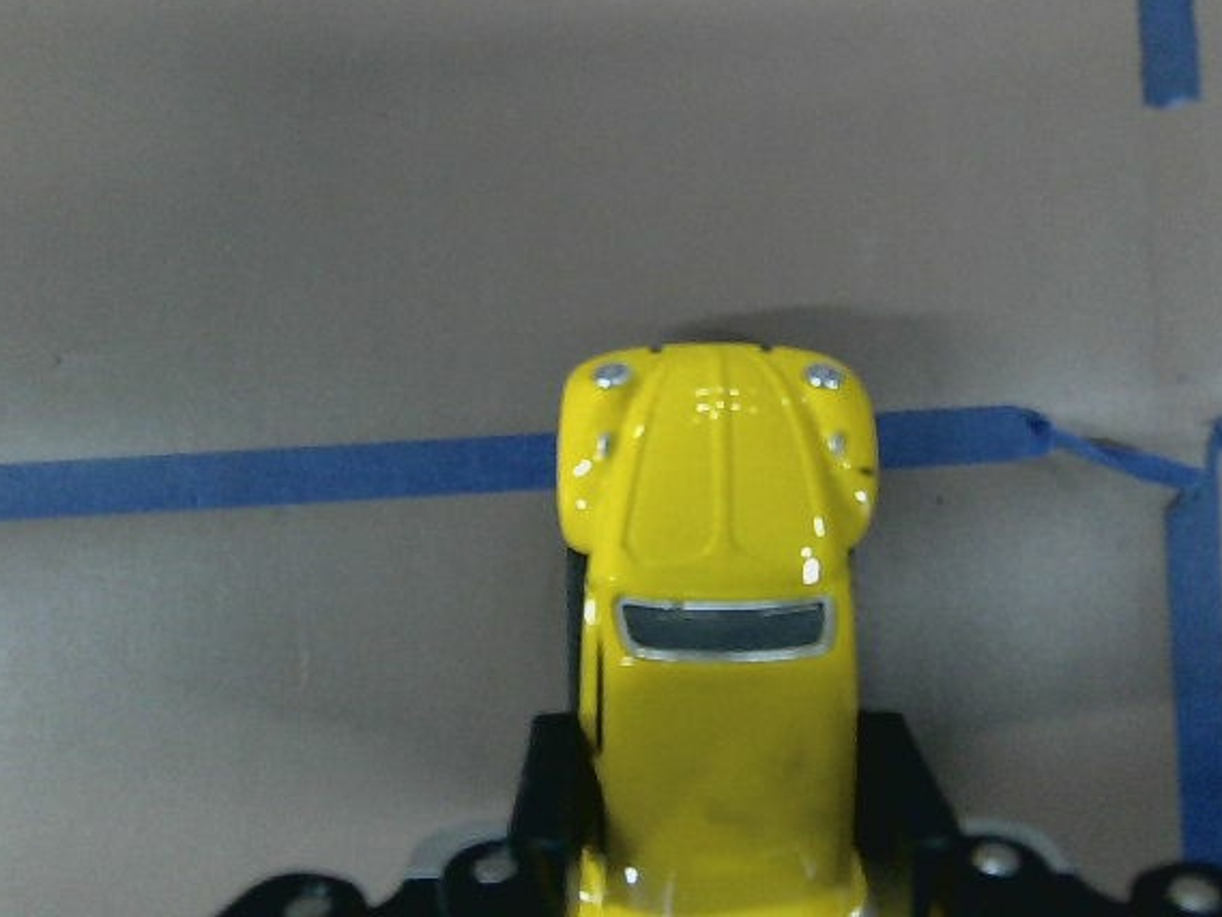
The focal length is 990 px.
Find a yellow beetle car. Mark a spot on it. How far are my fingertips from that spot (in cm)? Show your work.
Where the fingertips would meet: at (726, 762), depth ~ 16.0 cm
Yellow beetle car: at (718, 464), depth ~ 14.2 cm
Forward = object depth - fingertip depth = 14.2 - 16.0 = -1.8 cm
Right of the fingertips ~ -0.3 cm
Down from the fingertips ~ -4.9 cm
Straight-line distance = sqrt(forward**2 + right**2 + down**2) = sqrt((-1.8)**2 + (-0.3)**2 + (-4.9)**2) = 5.2 cm
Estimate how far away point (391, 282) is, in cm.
18.0
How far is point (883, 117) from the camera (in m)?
0.179
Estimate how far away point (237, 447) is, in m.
0.180
